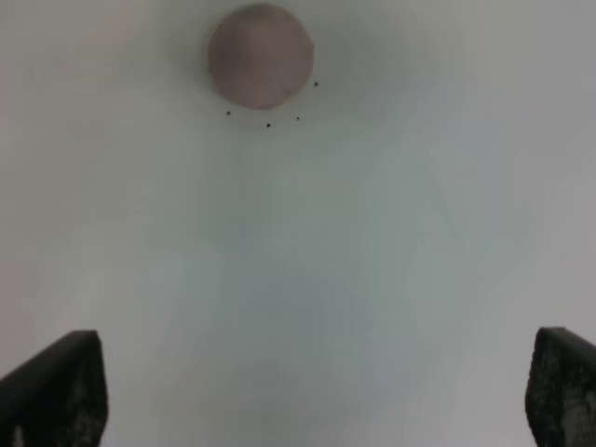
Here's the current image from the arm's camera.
Question: Tell me the distance between the camera and the spot at pixel 308,383. Give it in cm. Just the number.
Answer: 35

Question: From where this photo was taken, how far away is the spot at pixel 59,109? Give it in cm. Just the number.
Answer: 40

Question: What depth does the camera see the spot at pixel 567,255 at? Give it in cm. Just the number.
Answer: 38

